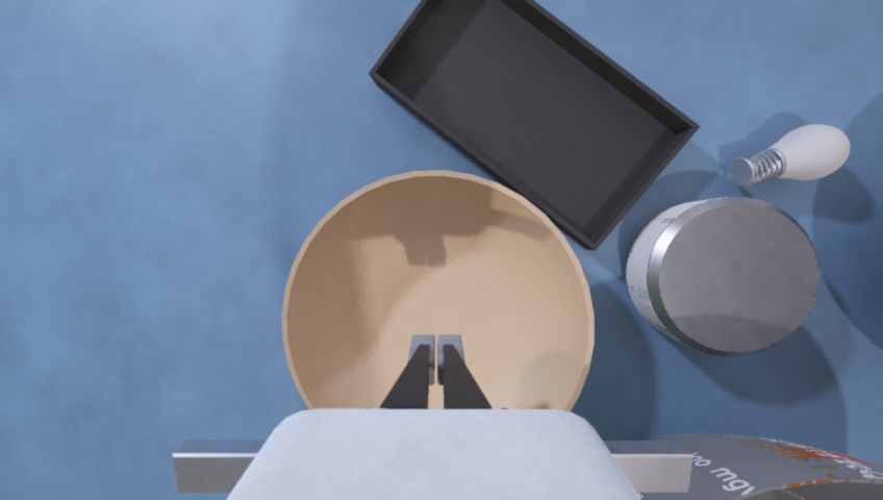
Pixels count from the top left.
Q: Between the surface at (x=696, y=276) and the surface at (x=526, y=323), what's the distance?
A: 3.7 inches
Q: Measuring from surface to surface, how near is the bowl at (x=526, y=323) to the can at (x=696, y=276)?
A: 1.3 inches
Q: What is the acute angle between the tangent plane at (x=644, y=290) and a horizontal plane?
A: 89 degrees
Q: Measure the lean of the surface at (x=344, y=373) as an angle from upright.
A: 46 degrees
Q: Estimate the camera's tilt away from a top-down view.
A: 6 degrees
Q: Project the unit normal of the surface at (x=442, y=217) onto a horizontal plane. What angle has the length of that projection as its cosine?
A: 54 degrees
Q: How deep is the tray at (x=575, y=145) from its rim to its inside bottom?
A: 0.6 inches
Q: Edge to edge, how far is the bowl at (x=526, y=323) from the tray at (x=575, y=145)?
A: 0.6 inches
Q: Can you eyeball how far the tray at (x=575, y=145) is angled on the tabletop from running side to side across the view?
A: 38 degrees
